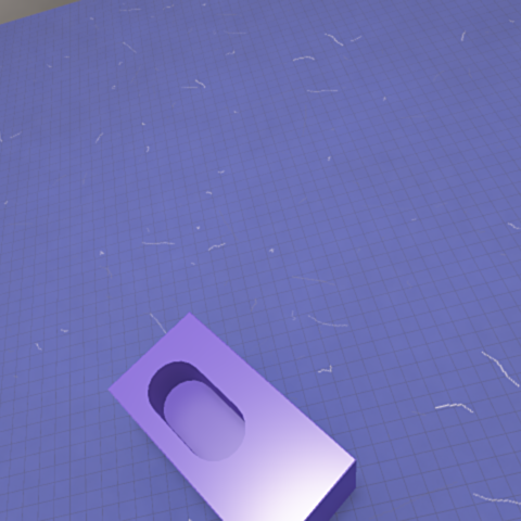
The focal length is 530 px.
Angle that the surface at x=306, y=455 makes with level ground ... 0°
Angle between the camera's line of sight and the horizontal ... 56°
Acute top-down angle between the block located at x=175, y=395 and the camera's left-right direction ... 44°
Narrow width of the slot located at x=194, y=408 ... 3 cm
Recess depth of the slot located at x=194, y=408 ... 3 cm
